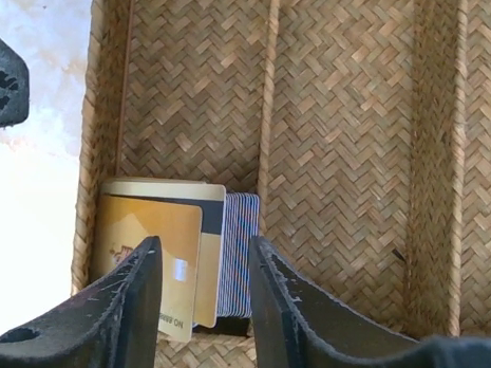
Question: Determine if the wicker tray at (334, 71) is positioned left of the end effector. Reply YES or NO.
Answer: NO

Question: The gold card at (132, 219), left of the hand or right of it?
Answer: left

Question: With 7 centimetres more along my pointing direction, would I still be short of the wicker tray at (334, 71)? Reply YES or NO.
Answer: YES

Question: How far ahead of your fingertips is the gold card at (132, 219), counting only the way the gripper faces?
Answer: approx. 4.1 centimetres

